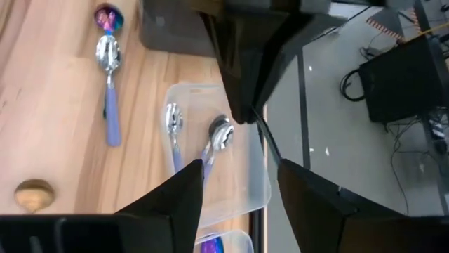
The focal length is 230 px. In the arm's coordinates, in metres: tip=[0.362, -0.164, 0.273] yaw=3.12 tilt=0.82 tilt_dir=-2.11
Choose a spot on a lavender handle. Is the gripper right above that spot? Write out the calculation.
Lavender handle: pixel (113, 124)
Going straight down, the gripper lands at: (142, 192)
Offset right in the image ~ -0.055 m
Offset up in the image ~ 0.095 m
Image right, in the arm's axes = (cos(yaw), sin(yaw)) = (cos(3.12), sin(3.12)) = (-1.000, 0.022)
Image up, in the arm's axes = (-sin(yaw), cos(yaw)) = (-0.022, -1.000)
Move = offset right * image right + offset up * image up = -0.055 * (-1.000, 0.022) + 0.095 * (-0.022, -1.000) = (0.053, -0.096) m
New position = tip + move = (0.362, -0.164) + (0.053, -0.096) = (0.415, -0.260) m
Distance to move = sqrt(0.053**2 + (-0.096)**2) = 0.110 m
Lined up (within 0.02 m)? 0.110 >= 0.02, so no
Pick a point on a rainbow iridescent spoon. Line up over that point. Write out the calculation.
Rainbow iridescent spoon: pixel (108, 17)
Going straight down, the gripper lands at: (142, 192)
Offset right in the image ~ -0.090 m
Offset up in the image ~ 0.268 m
Image right, in the arm's axes = (cos(yaw), sin(yaw)) = (cos(3.12), sin(3.12)) = (-1.000, 0.022)
Image up, in the arm's axes = (-sin(yaw), cos(yaw)) = (-0.022, -1.000)
Move = offset right * image right + offset up * image up = -0.090 * (-1.000, 0.022) + 0.268 * (-0.022, -1.000) = (0.084, -0.270) m
New position = tip + move = (0.362, -0.164) + (0.084, -0.270) = (0.446, -0.434) m
Distance to move = sqrt(0.084**2 + (-0.270)**2) = 0.283 m
Lined up before the move (within 0.02 m)? 0.283 >= 0.02, so no
